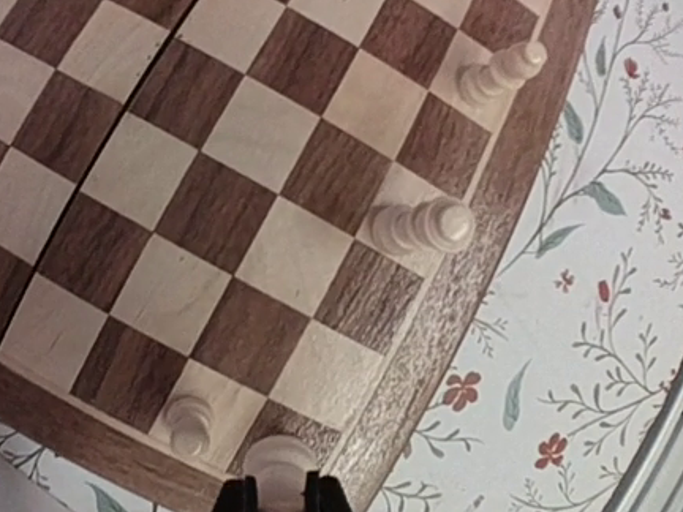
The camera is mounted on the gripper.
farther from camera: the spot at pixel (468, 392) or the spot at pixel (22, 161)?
spot at pixel (468, 392)

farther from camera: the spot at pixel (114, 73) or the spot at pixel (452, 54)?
spot at pixel (452, 54)

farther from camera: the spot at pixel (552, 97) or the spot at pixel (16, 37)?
spot at pixel (552, 97)

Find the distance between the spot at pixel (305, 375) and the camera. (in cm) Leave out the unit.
17.9

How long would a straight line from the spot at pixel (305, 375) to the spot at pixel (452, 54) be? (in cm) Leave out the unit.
12.9

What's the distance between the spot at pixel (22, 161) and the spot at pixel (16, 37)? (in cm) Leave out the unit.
4.6

